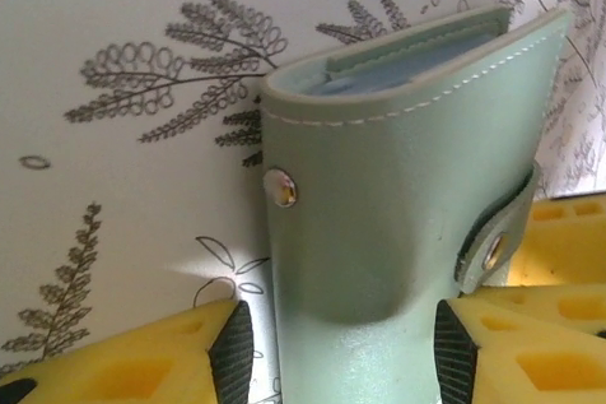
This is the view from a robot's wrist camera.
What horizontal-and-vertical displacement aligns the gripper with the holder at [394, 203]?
0.008 metres to the right and 0.026 metres up, then it's aligned.
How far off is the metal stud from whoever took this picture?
It's about 0.080 metres away.
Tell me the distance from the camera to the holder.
Its depth is about 0.083 metres.
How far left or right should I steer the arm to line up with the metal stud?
Should be 0.010 metres to the left.
